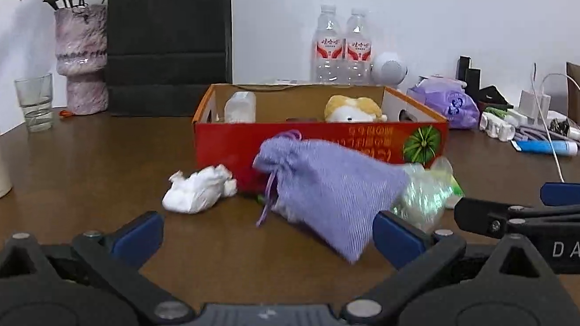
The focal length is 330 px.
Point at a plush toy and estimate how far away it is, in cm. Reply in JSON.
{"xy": [352, 108], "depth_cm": 51.4}
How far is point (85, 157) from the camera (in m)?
0.439
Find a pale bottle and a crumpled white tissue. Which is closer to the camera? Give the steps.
Pale bottle: pixel (242, 106), depth ≈ 49.1 cm
Crumpled white tissue: pixel (198, 194), depth ≈ 30.6 cm
Depths: 30.6 < 49.1
Closer to the camera: crumpled white tissue
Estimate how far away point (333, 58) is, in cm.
67.5
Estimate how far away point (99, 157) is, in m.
0.440
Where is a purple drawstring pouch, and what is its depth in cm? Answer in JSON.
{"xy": [328, 185], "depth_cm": 26.8}
